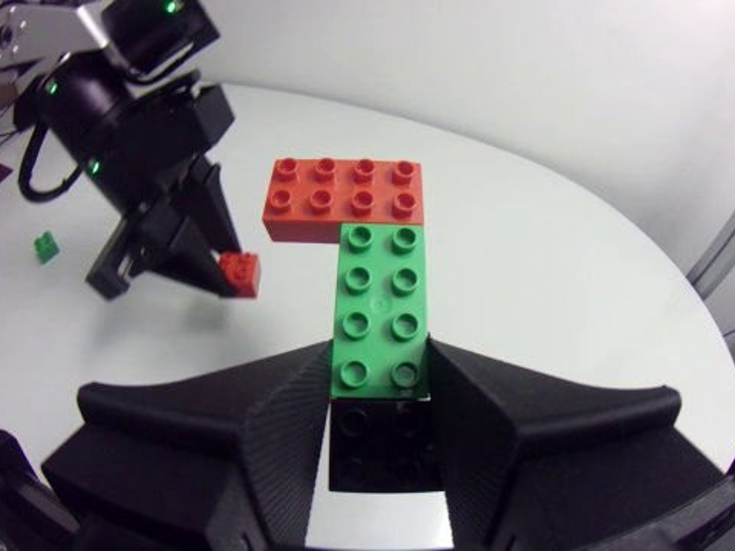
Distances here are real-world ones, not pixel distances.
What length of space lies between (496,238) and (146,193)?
41.0cm

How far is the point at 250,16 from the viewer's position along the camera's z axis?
60.5cm

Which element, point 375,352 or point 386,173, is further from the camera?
point 386,173

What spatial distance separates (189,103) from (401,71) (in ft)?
1.991

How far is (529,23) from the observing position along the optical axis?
0.470m

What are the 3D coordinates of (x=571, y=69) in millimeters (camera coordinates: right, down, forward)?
(391, -395, 500)

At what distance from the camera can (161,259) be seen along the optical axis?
17.5 centimetres

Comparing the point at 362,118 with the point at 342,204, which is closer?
the point at 342,204

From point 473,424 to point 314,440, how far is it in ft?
0.151

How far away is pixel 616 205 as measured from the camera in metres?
0.656

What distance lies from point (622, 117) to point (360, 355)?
0.743 meters

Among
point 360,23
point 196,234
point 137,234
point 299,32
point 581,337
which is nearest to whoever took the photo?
point 137,234

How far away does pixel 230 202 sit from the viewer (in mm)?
419

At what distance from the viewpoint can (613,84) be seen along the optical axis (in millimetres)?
482

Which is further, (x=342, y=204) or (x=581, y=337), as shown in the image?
(x=581, y=337)

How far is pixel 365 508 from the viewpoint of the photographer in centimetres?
21.3

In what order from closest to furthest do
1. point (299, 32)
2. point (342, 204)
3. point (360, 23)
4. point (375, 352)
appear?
point (375, 352), point (342, 204), point (360, 23), point (299, 32)

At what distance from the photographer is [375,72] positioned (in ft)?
2.110

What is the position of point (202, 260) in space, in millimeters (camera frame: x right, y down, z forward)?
(-104, -8, 203)

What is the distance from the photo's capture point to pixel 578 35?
1.467 feet

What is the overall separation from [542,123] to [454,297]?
491mm

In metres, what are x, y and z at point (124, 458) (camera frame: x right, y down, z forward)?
(-0.035, 0.027, 0.036)

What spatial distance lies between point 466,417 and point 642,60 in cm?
75.8
